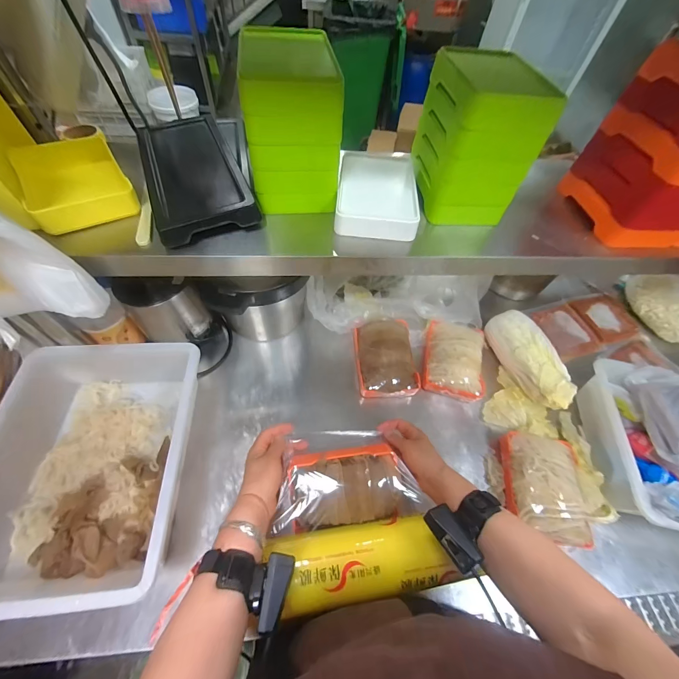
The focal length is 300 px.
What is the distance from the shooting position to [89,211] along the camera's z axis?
424mm

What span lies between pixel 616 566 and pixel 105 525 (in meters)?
0.803

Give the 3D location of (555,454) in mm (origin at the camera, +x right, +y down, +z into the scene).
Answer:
(380, 203, 535)

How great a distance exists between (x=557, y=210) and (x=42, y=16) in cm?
81.2

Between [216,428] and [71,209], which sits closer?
[71,209]

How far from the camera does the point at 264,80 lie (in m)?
0.328

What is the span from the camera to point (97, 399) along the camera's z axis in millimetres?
568

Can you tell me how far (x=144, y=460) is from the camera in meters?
0.505

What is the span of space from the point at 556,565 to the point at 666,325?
0.772 m

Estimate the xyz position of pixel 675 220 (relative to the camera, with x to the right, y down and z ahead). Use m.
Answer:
(0.474, -0.167, 0.430)

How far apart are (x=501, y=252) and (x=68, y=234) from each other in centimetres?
74.0

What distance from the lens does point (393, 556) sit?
40.5 cm

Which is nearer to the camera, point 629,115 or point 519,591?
point 519,591

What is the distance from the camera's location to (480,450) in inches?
22.83

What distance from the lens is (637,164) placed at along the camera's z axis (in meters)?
0.423

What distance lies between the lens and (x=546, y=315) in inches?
30.01

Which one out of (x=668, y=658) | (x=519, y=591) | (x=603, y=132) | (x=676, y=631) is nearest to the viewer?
(x=668, y=658)

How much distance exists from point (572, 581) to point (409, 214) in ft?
1.460

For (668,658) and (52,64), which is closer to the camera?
(668,658)

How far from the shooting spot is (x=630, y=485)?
0.478m

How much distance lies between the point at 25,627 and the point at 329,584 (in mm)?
422

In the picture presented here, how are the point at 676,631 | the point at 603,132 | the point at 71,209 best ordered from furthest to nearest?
the point at 676,631, the point at 603,132, the point at 71,209

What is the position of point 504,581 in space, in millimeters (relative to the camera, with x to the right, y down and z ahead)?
(184, 268, 338)
